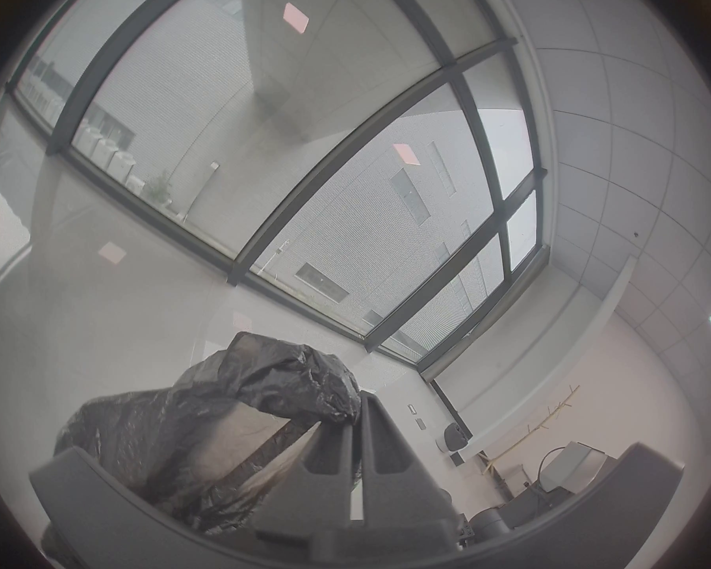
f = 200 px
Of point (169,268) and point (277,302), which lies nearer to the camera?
point (169,268)
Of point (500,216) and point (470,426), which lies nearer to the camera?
point (500,216)
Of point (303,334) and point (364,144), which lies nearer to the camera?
point (364,144)
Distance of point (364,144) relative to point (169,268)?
1.19 m
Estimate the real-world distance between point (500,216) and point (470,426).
2.61 m
